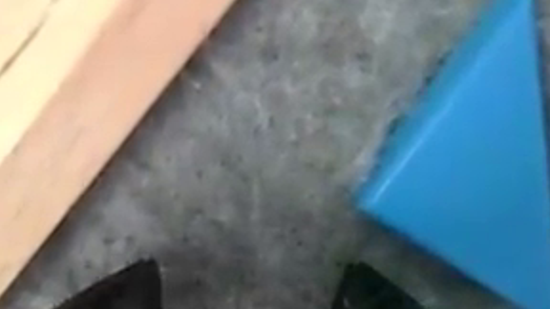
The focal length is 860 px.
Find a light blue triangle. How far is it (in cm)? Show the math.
Pixel: (459, 184)
Opposite edges: (377, 167), (546, 151)
Apparent size = sqrt((546 - 377)^2 + (167 - 151)^2) = 170 px
Actual size ≈ 2.1 cm
Depth = focal length * actual size / apparent size = 860 * 2.1 / 170 = 10.6 cm
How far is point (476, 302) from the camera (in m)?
0.123
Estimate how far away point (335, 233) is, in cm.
11.9
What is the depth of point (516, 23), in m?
0.104
